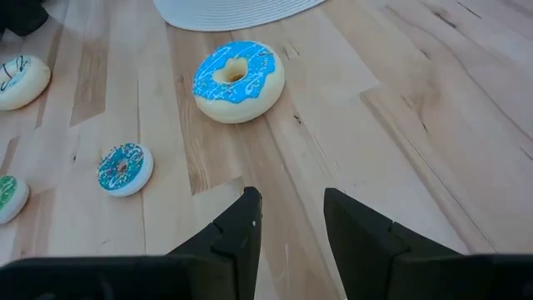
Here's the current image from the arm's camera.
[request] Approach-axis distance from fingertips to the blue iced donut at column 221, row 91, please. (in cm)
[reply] About 12.8 cm
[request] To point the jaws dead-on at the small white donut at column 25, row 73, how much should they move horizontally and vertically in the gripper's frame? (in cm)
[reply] 31.6 cm to the left, 3.0 cm up
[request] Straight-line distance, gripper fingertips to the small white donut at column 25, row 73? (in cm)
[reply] About 40.8 cm
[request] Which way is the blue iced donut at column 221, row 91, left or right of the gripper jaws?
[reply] Left
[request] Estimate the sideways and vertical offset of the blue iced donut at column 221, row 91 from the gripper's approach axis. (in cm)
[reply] 4.8 cm to the left, 2.5 cm up
